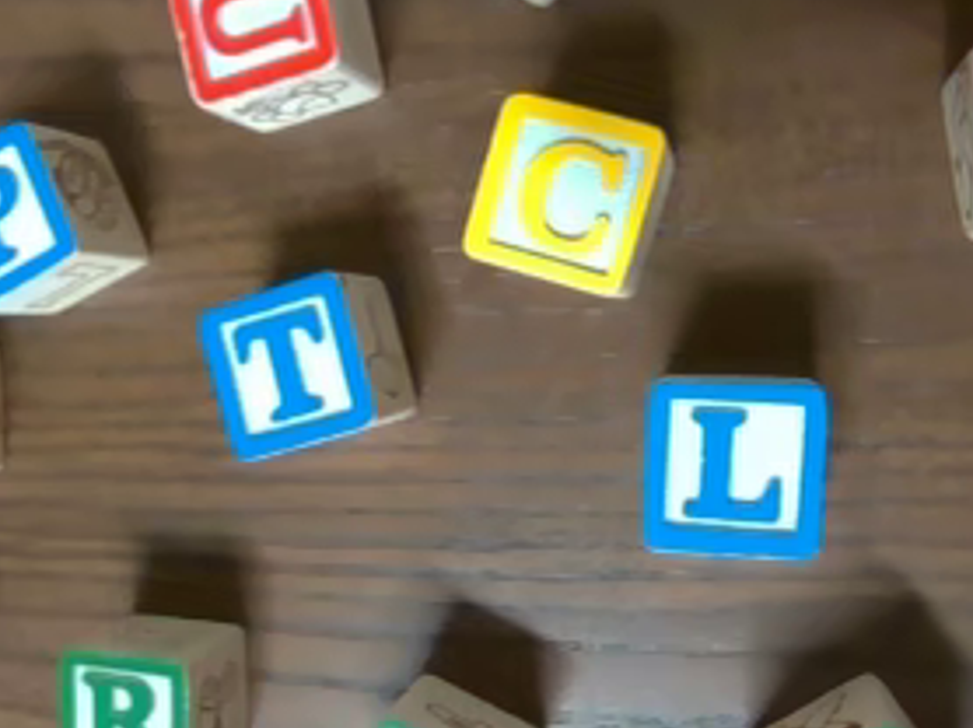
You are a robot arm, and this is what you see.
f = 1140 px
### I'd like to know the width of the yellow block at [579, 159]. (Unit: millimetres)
30

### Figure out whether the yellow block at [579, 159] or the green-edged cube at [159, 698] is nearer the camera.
yellow block

